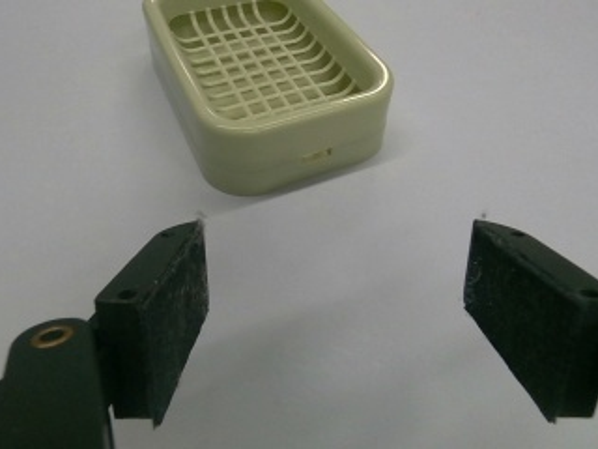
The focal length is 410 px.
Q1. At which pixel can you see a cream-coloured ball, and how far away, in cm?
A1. no cream-coloured ball visible

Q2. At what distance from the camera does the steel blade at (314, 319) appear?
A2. not visible

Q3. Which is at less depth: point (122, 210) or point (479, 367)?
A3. point (479, 367)

